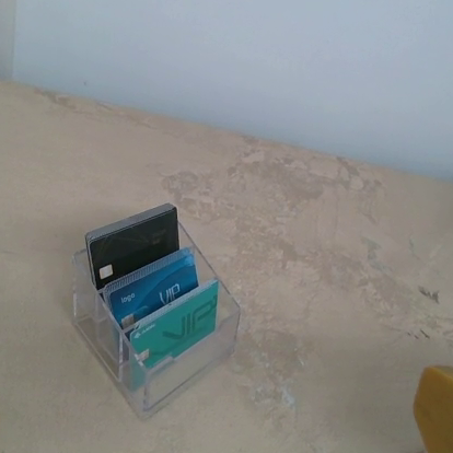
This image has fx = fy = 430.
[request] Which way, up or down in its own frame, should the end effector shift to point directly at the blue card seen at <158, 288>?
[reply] For pointing at the blue card seen at <158, 288>, the required vertical shift in the end effector's frame is down.
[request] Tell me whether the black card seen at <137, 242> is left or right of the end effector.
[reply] From what I can see, left.
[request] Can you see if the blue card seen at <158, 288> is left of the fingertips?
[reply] Yes.
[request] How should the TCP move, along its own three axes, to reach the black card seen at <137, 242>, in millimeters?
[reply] Shift 49 millimetres left, 82 millimetres down and 231 millimetres forward.
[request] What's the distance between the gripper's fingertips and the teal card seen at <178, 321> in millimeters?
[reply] Distance is 239 millimetres.
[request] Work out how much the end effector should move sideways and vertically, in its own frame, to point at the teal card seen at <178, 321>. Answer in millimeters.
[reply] To center the teal card seen at <178, 321> on the tool axis, the gripper moves 15 millimetres left and 133 millimetres down.
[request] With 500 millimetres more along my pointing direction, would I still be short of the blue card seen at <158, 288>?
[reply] No.
